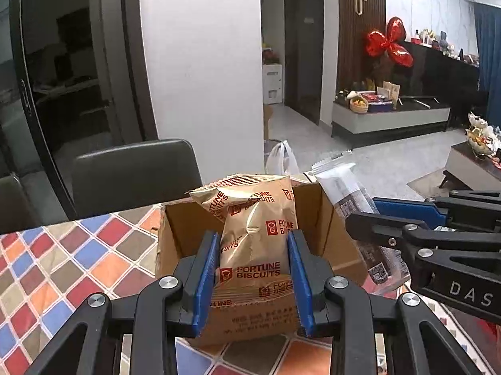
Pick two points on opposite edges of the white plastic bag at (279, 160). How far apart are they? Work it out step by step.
True size ≈ 20.7 cm
Edge pixels: (265, 165), (294, 156)
Size in pixels = √((294 − 265)² + (165 − 156)²) = 30 px
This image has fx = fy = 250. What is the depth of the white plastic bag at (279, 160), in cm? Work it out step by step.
Distance = focal length × true size / size in pixels = 250 × 20.7 / 30 = 172.5 cm
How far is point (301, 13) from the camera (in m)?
2.55
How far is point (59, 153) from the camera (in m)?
2.33
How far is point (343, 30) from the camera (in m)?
1.95
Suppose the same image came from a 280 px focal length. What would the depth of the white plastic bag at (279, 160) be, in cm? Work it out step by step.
Distance = focal length × true size / size in pixels = 280 × 20.7 / 30 = 193.2 cm
